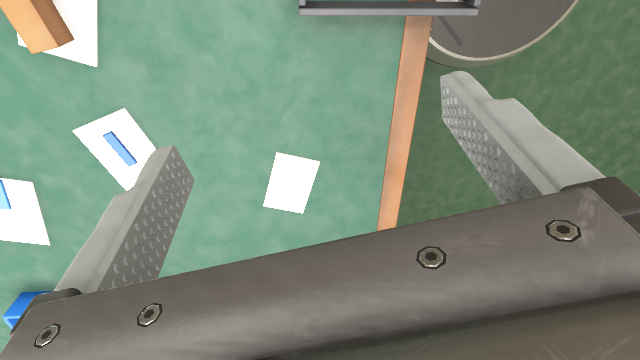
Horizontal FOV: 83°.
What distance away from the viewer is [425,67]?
1.28 m

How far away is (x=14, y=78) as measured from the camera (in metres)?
0.47

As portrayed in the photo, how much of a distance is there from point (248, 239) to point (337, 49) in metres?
0.37

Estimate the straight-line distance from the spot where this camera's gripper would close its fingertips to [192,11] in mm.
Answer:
370

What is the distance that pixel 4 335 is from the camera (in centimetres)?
79.1

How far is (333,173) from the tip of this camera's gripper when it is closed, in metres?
0.43

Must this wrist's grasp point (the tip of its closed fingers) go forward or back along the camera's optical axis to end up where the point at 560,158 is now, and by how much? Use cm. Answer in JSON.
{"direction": "back", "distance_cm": 6.4}

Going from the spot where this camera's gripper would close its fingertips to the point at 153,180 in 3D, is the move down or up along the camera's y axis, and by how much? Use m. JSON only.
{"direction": "down", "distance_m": 0.020}

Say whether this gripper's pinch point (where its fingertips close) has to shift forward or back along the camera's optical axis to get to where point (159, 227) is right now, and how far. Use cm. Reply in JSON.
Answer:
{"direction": "back", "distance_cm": 2.5}

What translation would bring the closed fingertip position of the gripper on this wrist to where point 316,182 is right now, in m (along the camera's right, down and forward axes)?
(-0.001, 0.024, 0.440)

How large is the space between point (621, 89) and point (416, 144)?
78.0cm

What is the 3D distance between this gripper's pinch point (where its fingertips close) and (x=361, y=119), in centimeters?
39.0

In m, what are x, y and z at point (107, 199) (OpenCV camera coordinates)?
(-0.348, 0.032, 0.592)

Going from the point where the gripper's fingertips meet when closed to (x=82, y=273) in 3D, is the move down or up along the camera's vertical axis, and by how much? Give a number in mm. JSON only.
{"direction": "down", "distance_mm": 46}

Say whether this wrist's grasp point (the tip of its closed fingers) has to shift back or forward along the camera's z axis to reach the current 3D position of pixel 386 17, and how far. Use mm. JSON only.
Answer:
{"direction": "forward", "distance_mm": 299}

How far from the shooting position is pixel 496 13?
0.94 m

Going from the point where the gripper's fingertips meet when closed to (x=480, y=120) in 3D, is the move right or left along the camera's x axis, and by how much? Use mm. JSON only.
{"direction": "right", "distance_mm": 54}

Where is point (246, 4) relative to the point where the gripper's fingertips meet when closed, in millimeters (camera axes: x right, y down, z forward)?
(-83, -191, 283)

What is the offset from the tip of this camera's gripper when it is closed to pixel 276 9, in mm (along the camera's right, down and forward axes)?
(-48, -187, 288)

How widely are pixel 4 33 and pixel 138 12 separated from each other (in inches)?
6.63
